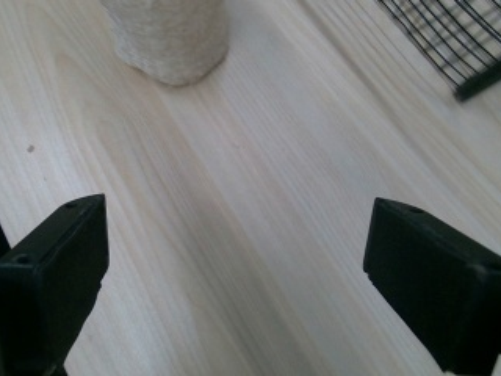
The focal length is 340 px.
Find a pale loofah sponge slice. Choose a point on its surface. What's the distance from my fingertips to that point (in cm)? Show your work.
Where the fingertips would meet: at (229, 207), depth ≈ 11.2 cm
Pale loofah sponge slice: at (169, 32), depth ≈ 14.7 cm
Ahead = object depth - fingertip depth = 14.7 - 11.2 = 3.5 cm
Right of the fingertips ≈ -2.3 cm
Down from the fingertips ≈ -7.4 cm
Distance = √(ahead² + right² + down²) = √(3.5² + (-2.3)² + (-7.4)²) = 8.5 cm
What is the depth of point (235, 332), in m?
0.160
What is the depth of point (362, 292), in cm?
16.2
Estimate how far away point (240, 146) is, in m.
0.180
